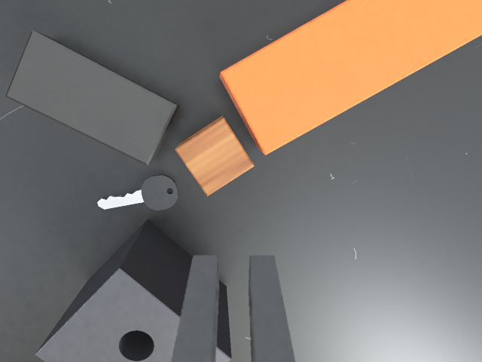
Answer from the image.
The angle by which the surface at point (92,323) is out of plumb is 90 deg.
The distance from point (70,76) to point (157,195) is 0.083 m.
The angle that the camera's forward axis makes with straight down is 13 deg.
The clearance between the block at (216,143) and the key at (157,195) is 0.017 m.
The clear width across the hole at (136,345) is 0.017 m.
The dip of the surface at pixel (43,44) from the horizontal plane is 0 deg.
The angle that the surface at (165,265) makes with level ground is 90 deg.
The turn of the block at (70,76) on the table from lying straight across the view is 28 deg.
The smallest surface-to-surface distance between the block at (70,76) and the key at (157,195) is 0.010 m.
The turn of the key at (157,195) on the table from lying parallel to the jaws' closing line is 10 deg.
